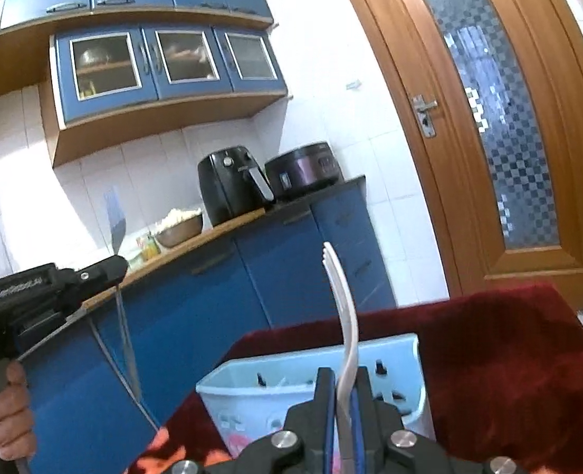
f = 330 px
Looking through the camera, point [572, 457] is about 13.0 cm away.
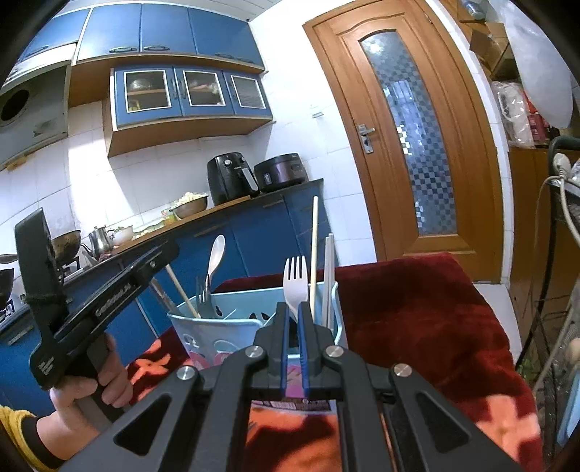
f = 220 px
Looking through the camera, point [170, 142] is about 112.8 cm away.
